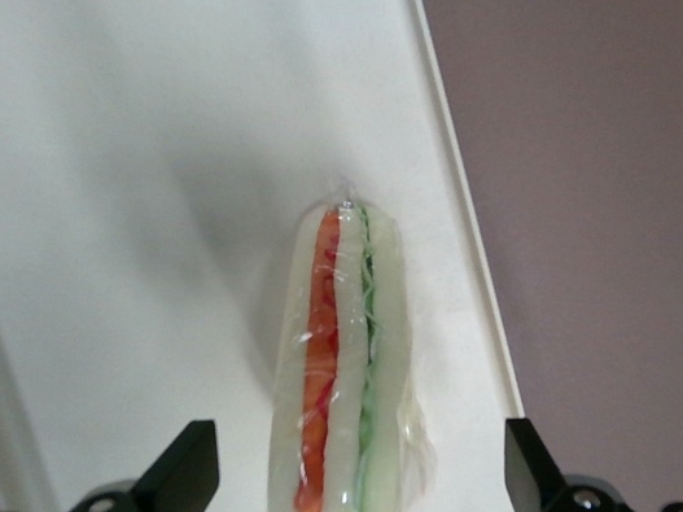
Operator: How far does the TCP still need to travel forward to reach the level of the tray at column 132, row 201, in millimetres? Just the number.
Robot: 105
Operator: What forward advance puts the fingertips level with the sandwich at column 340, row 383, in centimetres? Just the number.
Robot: 3.9
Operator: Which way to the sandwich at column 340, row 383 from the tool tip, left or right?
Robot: left
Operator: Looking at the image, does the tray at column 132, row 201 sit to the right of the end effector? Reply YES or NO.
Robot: NO
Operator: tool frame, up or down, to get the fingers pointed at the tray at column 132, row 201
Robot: up
